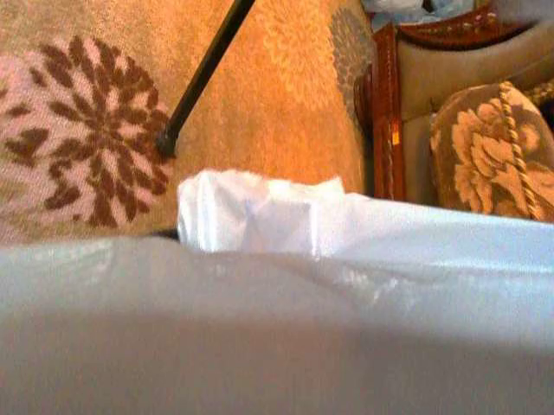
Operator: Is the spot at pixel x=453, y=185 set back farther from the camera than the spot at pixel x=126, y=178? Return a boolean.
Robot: true
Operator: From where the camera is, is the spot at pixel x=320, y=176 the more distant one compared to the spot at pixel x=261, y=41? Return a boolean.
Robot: true
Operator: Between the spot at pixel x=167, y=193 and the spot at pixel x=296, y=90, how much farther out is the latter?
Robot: 279 millimetres
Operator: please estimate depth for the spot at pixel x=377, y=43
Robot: 866 millimetres
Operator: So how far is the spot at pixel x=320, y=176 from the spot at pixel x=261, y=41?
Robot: 301 millimetres
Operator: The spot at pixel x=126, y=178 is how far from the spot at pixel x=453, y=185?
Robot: 608 millimetres
